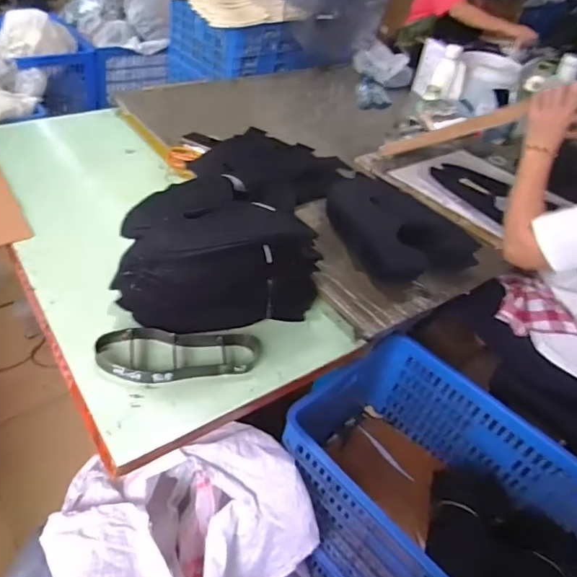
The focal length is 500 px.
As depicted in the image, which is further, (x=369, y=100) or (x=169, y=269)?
(x=369, y=100)

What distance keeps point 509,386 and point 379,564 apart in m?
0.56

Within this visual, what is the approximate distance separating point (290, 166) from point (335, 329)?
545 millimetres

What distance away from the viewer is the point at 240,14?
77.18 inches

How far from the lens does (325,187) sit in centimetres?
130.3

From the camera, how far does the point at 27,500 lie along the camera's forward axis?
144.6 cm

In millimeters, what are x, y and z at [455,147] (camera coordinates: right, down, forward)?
(523, -457, 1665)

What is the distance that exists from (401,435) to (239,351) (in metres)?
0.61

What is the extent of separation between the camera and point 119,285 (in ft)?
2.98

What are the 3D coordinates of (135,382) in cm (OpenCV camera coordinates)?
(-26.1, 15.9, 82.1)

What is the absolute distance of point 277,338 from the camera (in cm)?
98.9

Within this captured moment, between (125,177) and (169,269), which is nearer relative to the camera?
(169,269)

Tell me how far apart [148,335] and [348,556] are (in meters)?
0.61

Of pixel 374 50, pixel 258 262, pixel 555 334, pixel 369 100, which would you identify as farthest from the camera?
pixel 374 50

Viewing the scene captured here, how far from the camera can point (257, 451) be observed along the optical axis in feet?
3.35

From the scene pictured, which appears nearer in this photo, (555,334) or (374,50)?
(555,334)

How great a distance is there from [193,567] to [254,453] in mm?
311

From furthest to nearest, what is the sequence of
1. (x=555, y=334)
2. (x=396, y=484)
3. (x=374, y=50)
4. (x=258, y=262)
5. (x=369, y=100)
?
(x=374, y=50), (x=369, y=100), (x=396, y=484), (x=555, y=334), (x=258, y=262)

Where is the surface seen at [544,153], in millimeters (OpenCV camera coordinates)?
(478, -262, 1016)

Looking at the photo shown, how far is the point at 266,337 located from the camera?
98.6 cm

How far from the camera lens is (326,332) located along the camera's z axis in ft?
3.31

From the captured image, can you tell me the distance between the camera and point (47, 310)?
911 mm

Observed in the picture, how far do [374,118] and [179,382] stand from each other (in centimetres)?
125.6
